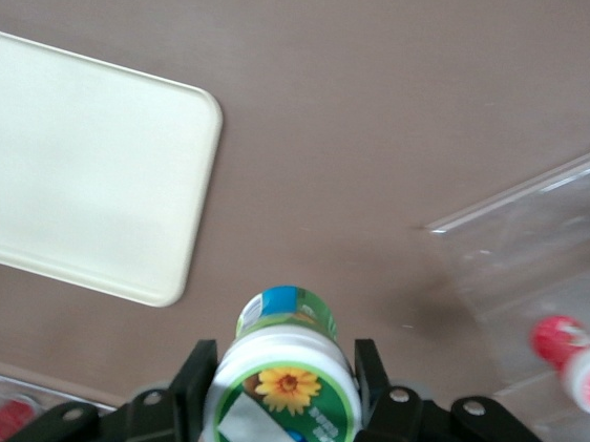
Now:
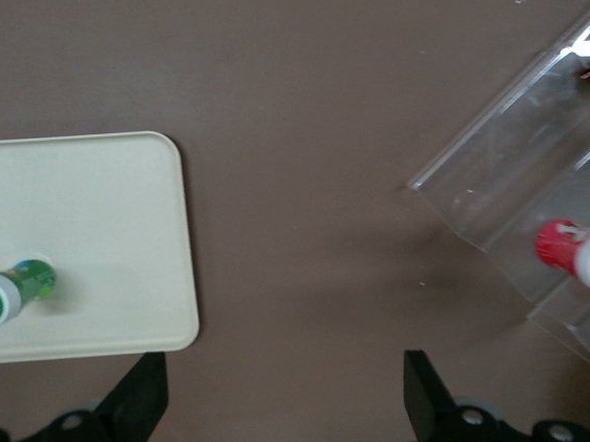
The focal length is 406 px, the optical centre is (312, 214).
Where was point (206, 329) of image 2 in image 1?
[186, 295]
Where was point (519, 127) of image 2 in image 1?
[557, 210]
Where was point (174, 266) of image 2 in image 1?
[177, 225]
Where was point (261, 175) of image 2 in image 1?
[291, 169]
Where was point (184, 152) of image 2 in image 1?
[226, 120]
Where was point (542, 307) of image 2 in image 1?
[515, 390]
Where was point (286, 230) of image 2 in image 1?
[295, 229]
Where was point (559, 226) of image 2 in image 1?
[562, 323]
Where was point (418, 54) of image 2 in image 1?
[485, 105]
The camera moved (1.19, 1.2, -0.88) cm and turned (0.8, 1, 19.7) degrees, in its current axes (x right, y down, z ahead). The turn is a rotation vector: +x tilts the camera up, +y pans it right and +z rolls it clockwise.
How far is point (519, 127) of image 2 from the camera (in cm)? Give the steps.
Same point in image 1: (557, 210)
Lens distortion: small
With the camera's turn undone = (557, 210) rotated by (-0.8, -1, -19.7) degrees = (533, 135)
Shift in x = 533 − 519 = 14 px
Pixels from centre = 533 − 312 = 221 px
Depth = (focal length × move right − pixels from centre × move ahead) ÷ shift = (406 × 1.19 − 221 × (-0.88)) ÷ 14 = (483.14 − (-194.48)) ÷ 14 = 677.62 ÷ 14 = 48.4 cm
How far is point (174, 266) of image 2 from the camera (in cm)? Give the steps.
Same point in image 1: (177, 225)
Lens distortion: small
With the camera's turn undone = (177, 225) rotated by (-0.8, -1, -19.7) degrees = (182, 277)
Shift in y = 277 − 266 = 11 px
Pixels from centre = 277 − 214 = 63 px
Depth = (focal length × move down − pixels from centre × move ahead) ÷ shift = (406 × 1.2 − 63 × (-0.88)) ÷ 11 = (487.2 − (-55.44)) ÷ 11 = 542.64 ÷ 11 = 49.3 cm
